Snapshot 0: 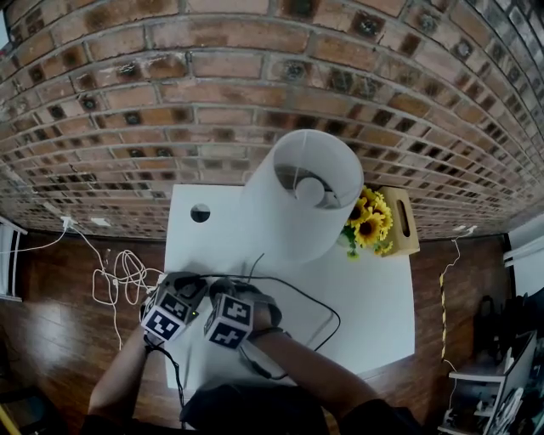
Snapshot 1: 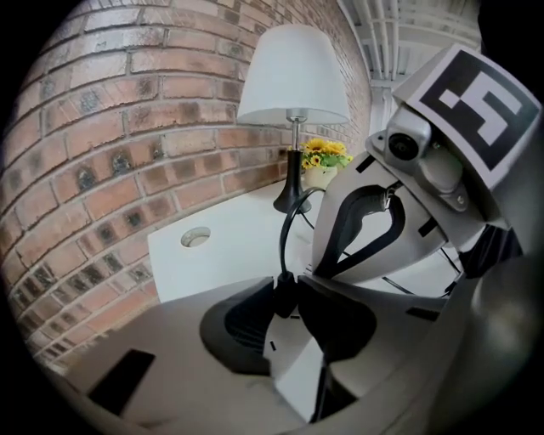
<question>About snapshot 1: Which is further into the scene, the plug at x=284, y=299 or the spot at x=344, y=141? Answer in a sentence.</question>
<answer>The spot at x=344, y=141, it's more distant.</answer>
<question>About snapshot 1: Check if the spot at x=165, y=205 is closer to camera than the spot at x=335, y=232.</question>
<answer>no</answer>
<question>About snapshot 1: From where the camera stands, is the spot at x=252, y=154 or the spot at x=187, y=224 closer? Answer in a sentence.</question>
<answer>The spot at x=187, y=224 is nearer the lens.</answer>
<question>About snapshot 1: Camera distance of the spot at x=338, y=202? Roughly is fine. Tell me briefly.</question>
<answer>10 centimeters or so.</answer>
